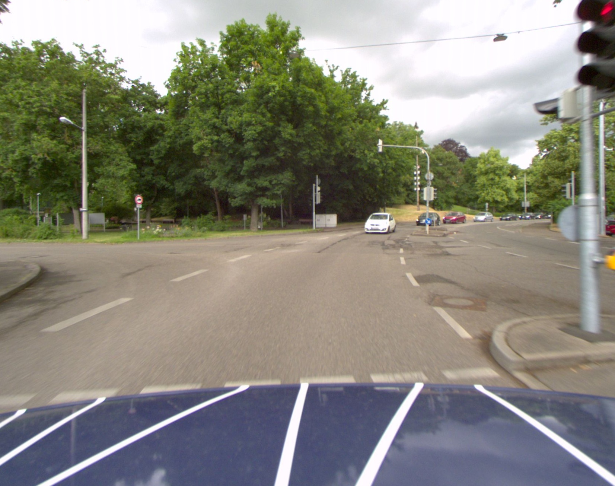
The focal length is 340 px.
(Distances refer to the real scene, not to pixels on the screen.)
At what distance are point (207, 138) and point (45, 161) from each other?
42.7ft

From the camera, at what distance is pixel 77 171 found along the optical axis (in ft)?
86.1

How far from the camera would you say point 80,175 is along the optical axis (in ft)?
86.8

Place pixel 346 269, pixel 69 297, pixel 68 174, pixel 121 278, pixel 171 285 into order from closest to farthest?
pixel 69 297, pixel 171 285, pixel 121 278, pixel 346 269, pixel 68 174

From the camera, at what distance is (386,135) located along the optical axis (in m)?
33.0

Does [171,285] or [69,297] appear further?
[171,285]

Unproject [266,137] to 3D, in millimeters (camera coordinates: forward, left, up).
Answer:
(23055, 2851, 7377)

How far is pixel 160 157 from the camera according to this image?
3006 cm

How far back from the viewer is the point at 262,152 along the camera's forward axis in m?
26.2

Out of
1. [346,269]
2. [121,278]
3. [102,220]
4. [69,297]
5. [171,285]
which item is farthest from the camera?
[102,220]

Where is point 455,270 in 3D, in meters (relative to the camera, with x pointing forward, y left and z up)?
(10.21, -4.42, -0.78)

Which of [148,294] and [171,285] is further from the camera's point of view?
[171,285]

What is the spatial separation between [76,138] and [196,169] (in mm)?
10606

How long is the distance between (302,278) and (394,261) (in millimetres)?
4625

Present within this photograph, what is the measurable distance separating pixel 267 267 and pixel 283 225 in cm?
2920

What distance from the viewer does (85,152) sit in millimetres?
23860

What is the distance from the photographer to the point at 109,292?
7.57 m

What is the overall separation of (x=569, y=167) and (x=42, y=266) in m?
33.4

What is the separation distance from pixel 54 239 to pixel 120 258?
51.0 ft

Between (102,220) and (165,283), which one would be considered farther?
(102,220)

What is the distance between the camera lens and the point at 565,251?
12.2 feet

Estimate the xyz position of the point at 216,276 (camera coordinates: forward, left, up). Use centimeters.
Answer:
(897, 239, -85)

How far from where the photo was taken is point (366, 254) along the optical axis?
46.4 ft
